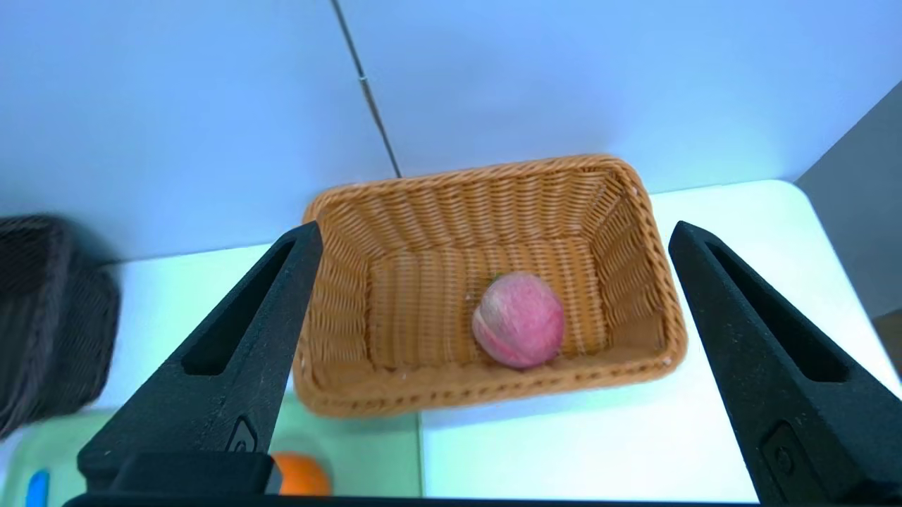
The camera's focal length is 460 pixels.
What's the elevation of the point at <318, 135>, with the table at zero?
Roughly 15.7 centimeters
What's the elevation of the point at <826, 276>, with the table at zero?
Roughly 0.0 centimeters
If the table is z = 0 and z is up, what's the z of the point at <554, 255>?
Roughly 1.6 centimeters
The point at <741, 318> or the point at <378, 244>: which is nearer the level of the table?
The point at <378, 244>
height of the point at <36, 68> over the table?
Roughly 25.0 centimeters
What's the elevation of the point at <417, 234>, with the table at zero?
Roughly 3.6 centimeters
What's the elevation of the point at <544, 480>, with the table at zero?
Roughly 0.0 centimeters
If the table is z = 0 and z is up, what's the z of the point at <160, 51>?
Roughly 24.9 centimeters
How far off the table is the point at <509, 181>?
Roughly 8.5 centimeters
